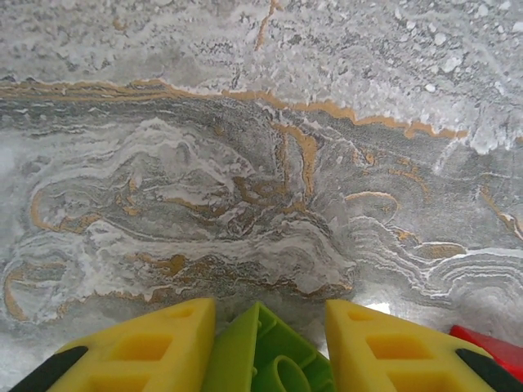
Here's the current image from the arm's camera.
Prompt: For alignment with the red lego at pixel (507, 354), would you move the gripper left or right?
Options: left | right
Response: right

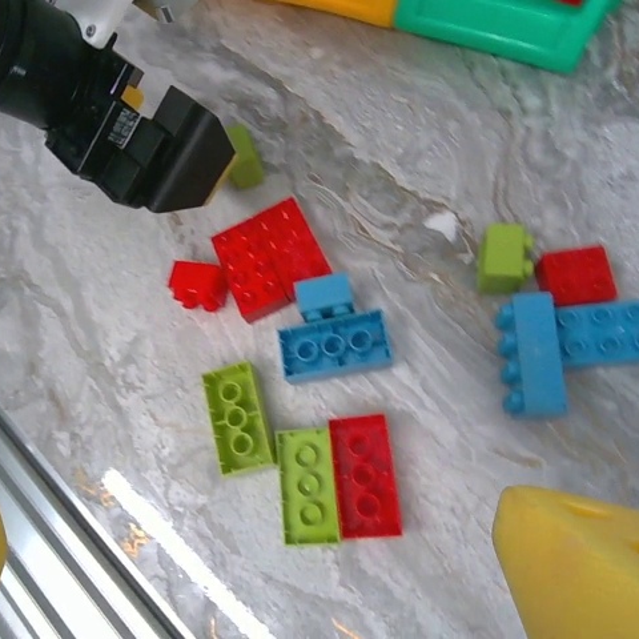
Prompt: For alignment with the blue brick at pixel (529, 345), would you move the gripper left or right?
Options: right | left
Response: right

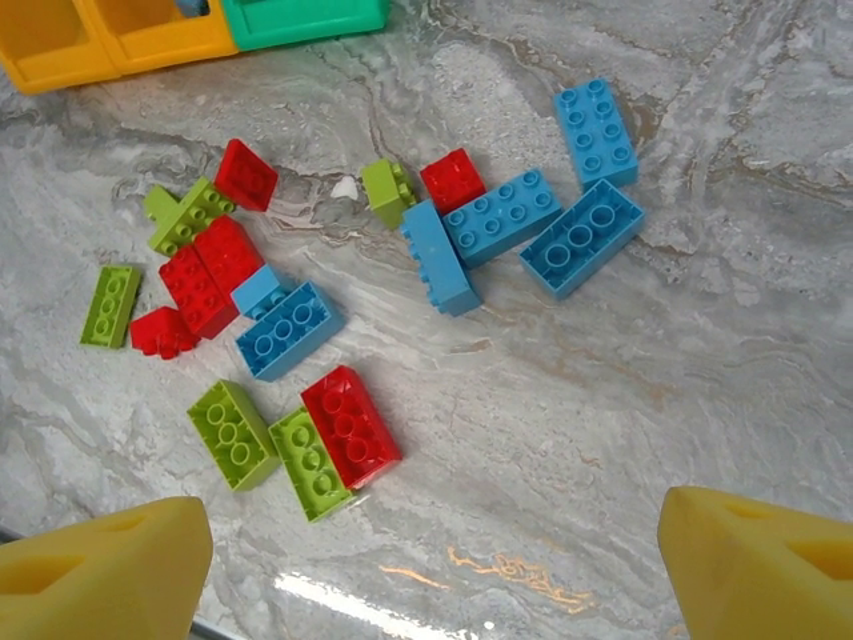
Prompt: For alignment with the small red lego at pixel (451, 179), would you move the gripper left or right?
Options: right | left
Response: right

